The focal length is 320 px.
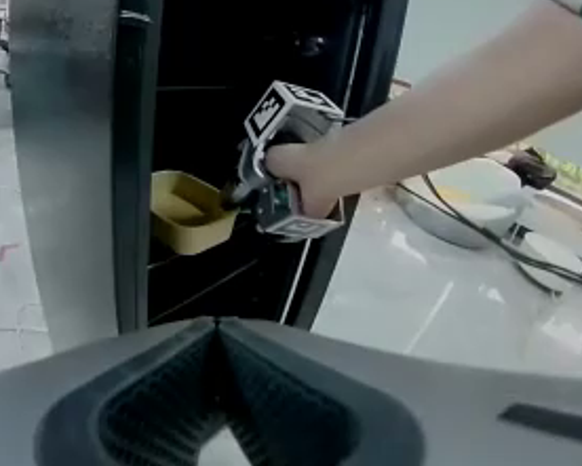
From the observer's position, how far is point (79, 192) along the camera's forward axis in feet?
0.77

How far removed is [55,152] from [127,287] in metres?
0.15

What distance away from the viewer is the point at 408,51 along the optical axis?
278.7 cm

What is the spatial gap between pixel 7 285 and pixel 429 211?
2.38 metres

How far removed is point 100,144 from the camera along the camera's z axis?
18.9cm

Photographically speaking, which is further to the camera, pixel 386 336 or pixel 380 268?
pixel 380 268

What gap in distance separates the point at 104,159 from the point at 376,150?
22.4cm

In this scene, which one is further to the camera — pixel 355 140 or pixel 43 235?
pixel 43 235

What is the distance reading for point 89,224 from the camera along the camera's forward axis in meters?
0.24

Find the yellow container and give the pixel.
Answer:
(188, 211)

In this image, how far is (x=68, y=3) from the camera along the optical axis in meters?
0.16

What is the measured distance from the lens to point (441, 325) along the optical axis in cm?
147.5

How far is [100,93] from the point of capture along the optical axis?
0.559 ft

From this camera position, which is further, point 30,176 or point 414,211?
point 414,211

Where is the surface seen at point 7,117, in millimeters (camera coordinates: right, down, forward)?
(-2704, -1041, 2136)

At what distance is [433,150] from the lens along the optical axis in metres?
0.26

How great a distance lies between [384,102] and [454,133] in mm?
234

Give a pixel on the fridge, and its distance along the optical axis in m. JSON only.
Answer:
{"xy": [89, 117], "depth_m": 0.187}

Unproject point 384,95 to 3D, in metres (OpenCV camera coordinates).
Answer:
(0.144, -0.193, 0.445)
